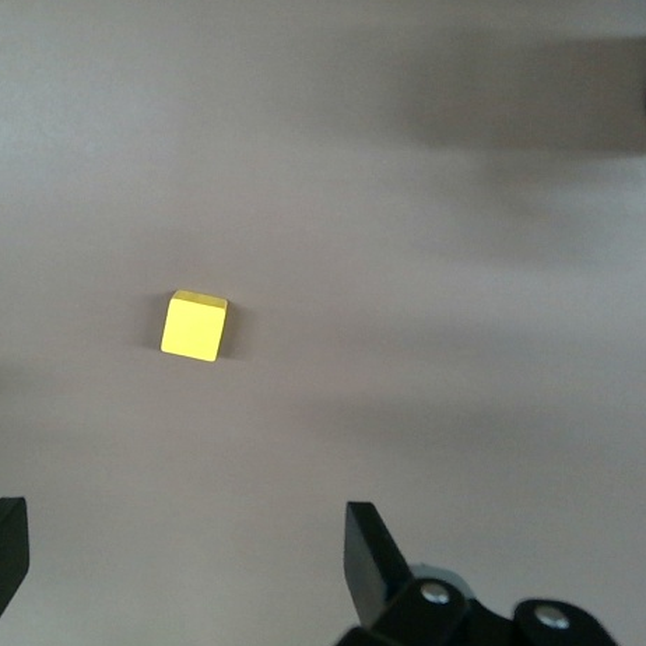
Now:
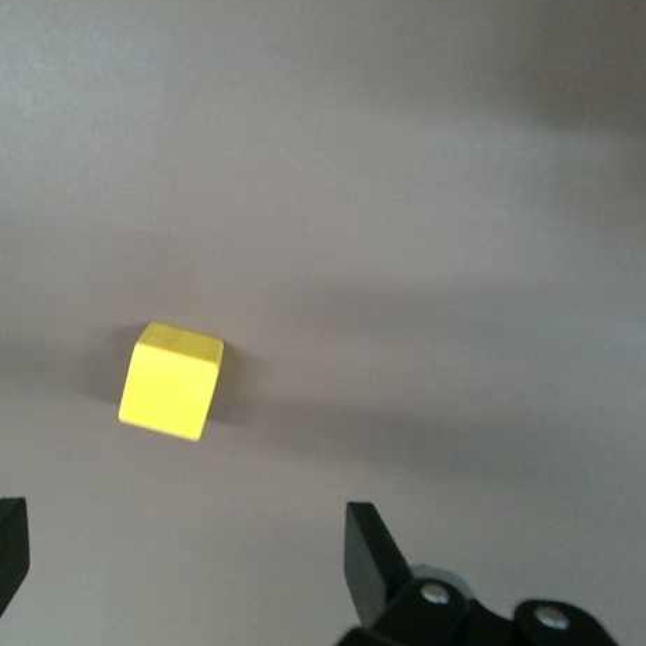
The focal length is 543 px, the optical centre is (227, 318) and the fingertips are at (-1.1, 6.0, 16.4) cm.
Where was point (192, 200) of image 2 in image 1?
[201, 205]
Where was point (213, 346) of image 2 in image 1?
[222, 301]
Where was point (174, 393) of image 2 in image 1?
[196, 329]
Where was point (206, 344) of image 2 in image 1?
[217, 301]
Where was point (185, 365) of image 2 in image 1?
[203, 310]
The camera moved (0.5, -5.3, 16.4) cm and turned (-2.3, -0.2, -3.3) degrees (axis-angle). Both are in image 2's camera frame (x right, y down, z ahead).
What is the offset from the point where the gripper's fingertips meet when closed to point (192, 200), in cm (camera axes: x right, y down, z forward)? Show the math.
In image 1: (201, 205)
Lens distortion: small
With the camera's turn undone = (201, 205) rotated by (2.3, 0.2, 3.3) degrees = (210, 181)
Parallax in y = 181 - 200 = -19 px
Pixels from centre = 181 - 318 = -137 px
Depth = (focal length * move down - pixels from centre * move ahead) / parallax = (543 * (-5.3) - (-137) * 16.4) / (-19) = (-2877.9 - (-2246.8)) / (-19) = -631.1 / (-19) = 33.2 cm
Right of the camera = (x - centre x) * depth / focal length = (192 - 227) * 33.2 / 543 = -2.1 cm
Down from the camera = (y - centre y) * depth / focal length = (200 - 318) * 33.2 / 543 = -7.2 cm
From the fingertips = (right, down, depth) - fingertips = (-2.1, -7.2, 33.2) - (-1.1, 6.0, 16.4) = (-1.0, -13.2, 16.8) cm
Would the fingertips close on that exact spot? no
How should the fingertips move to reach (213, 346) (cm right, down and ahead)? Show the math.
In image 1: (222, 301)
Lens distortion: small
With the camera's turn undone = (222, 301) rotated by (2.3, 0.2, 3.3) degrees = (226, 279)
Parallax in y = 279 - 346 = -67 px
Pixels from centre = 279 - 318 = -39 px
Depth = (focal length * move down - pixels from centre * move ahead) / parallax = (543 * (-5.3) - (-39) * 16.4) / (-67) = (-2877.9 - (-639.6)) / (-67) = -2238.3 / (-67) = 33.4 cm
Right of the camera = (x - centre x) * depth / focal length = (213 - 227) * 33.4 / 543 = -0.9 cm
Down from the camera = (y - centre y) * depth / focal length = (346 - 318) * 33.4 / 543 = 1.7 cm
From the fingertips = (right, down, depth) - fingertips = (-0.9, 1.7, 33.4) - (-1.1, 6.0, 16.4) = (0.2, -4.3, 17.0) cm
Would the fingertips close on that exact spot? no
